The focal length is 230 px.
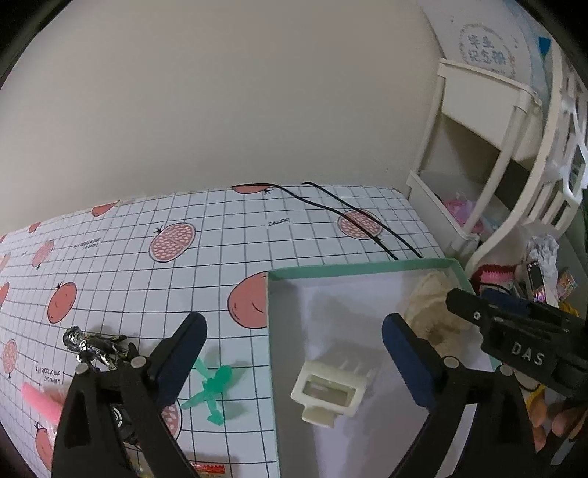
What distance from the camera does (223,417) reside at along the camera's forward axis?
0.137 metres

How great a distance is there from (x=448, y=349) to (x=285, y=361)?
0.153 meters

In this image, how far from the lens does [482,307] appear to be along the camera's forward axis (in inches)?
4.31

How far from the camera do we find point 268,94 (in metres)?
0.306

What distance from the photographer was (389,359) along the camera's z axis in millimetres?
179

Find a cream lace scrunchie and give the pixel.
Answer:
(434,313)

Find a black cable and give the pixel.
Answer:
(348,218)

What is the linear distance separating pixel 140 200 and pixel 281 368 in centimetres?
34.8

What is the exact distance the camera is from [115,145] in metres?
0.297

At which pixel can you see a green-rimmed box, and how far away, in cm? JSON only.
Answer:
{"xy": [360, 267], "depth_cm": 22.2}

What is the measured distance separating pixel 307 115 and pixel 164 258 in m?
0.323

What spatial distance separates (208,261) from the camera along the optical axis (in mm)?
248

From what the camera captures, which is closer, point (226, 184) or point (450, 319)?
point (450, 319)

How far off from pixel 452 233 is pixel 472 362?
23.8 centimetres

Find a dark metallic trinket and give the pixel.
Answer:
(96, 346)

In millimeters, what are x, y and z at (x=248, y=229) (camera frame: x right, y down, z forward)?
(-57, -30, 286)

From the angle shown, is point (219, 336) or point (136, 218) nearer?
point (219, 336)

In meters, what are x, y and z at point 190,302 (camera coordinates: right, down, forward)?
(-0.105, 0.050, 0.212)

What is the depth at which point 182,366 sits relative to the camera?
76 millimetres

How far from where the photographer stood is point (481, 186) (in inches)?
18.97
